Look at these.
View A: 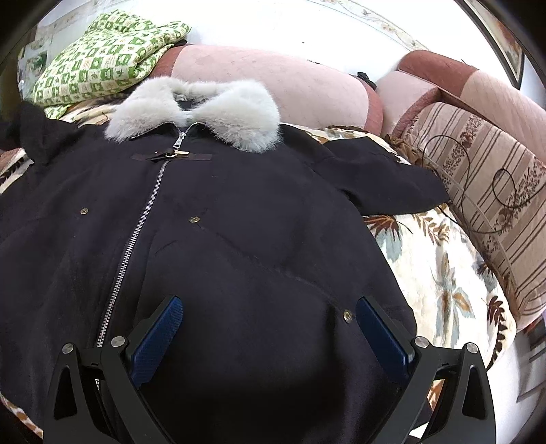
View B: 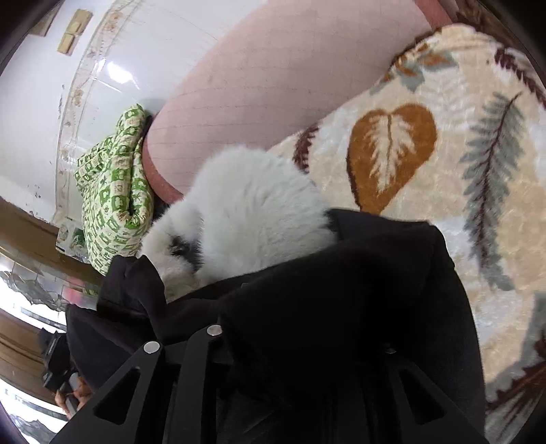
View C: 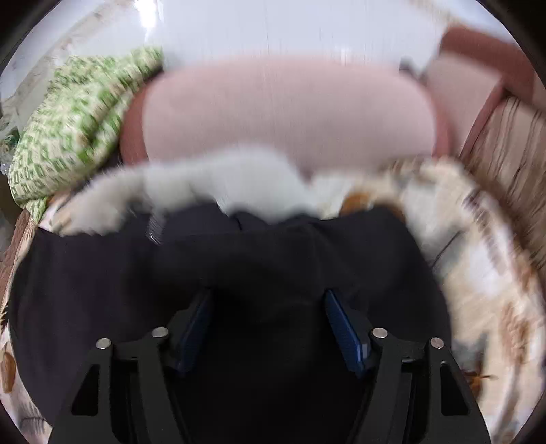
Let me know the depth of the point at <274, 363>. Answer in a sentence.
Measured from the camera, the point at <274, 363> is 0.093 meters away.
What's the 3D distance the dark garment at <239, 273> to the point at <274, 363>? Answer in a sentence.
The distance of the dark garment at <239, 273> from the point at <274, 363> is about 0.051 meters.
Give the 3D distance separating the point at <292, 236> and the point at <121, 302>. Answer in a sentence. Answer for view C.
The real-world distance between the point at <292, 236> and the point at <121, 302> is approximately 0.118 meters.
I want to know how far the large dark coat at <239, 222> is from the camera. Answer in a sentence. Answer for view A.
The camera is separated from the large dark coat at <239, 222> by 0.187 meters.
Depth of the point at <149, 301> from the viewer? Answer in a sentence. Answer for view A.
From where the picture was taken, the point at <149, 301> is about 0.110 meters away.
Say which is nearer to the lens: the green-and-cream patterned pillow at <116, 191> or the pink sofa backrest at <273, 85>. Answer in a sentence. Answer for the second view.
In the depth comparison of the green-and-cream patterned pillow at <116, 191> and the pink sofa backrest at <273, 85>, the closer one is the pink sofa backrest.
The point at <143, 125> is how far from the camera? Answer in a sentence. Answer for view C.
Seen from the camera, the point at <143, 125> lies at a depth of 0.304 meters.
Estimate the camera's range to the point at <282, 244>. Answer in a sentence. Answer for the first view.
The point at <282, 244> is at a depth of 0.173 meters.
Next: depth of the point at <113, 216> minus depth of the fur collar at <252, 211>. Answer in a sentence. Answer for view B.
The front-to-back separation from the fur collar at <252, 211> back to the point at <113, 216> is 0.194 meters.
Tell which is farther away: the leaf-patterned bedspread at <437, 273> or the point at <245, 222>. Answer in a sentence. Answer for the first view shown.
Between the leaf-patterned bedspread at <437, 273> and the point at <245, 222>, the one lying at greater depth is the leaf-patterned bedspread at <437, 273>.
